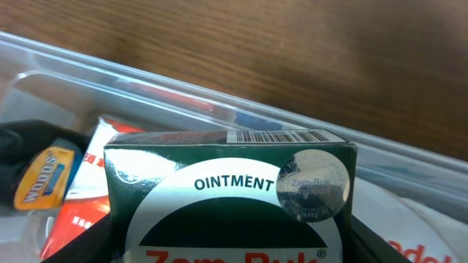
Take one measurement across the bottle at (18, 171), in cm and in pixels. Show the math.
Actual span ≈ 4.4 cm
Opposite edges: (18, 121), (18, 209)
Apparent span = 209 - 121 = 88 px
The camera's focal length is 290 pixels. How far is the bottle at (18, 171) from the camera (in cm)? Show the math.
Distance = focal length × actual span / apparent span = 290 × 4.4 / 88 = 14.5 cm
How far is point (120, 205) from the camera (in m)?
0.072
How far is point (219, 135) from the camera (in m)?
0.081
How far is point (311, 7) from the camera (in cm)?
22.3
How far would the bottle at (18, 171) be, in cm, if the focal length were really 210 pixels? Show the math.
Distance = focal length × actual span / apparent span = 210 × 4.4 / 88 = 10.5 cm
